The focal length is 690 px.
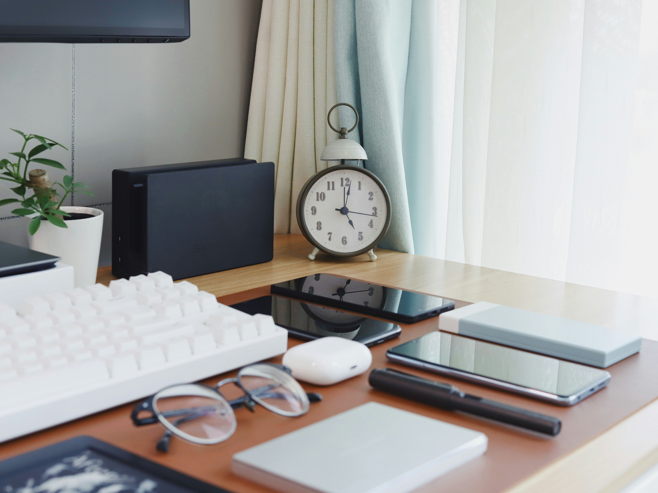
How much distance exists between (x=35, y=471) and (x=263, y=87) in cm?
108

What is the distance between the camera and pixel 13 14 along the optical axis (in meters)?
0.78

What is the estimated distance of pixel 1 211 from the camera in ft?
3.54

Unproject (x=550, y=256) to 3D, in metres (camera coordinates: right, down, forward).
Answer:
(0.41, 0.02, 1.28)

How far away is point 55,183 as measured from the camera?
1.01 meters

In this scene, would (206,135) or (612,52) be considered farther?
(206,135)

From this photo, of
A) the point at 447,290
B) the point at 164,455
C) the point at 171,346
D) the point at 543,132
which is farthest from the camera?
the point at 543,132

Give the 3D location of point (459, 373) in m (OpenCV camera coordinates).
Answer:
(0.12, 0.12, 0.64)

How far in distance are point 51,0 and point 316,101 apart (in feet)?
2.13

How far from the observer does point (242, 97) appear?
1.43m

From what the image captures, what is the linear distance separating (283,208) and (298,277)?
377mm

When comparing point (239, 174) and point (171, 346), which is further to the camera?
point (239, 174)

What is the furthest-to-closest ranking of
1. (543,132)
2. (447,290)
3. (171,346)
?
(543,132)
(447,290)
(171,346)

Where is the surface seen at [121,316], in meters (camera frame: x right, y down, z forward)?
(-0.20, 0.07, 0.65)

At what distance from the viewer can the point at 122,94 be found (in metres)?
1.21

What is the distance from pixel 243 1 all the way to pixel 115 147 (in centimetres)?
43

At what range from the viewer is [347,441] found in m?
0.49

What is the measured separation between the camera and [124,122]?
1.22 metres

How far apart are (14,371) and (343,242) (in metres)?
0.75

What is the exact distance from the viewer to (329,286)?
3.15 ft

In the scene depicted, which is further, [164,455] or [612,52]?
[612,52]

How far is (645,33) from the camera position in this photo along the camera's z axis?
114 centimetres

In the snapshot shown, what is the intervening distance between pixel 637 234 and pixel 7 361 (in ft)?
3.40
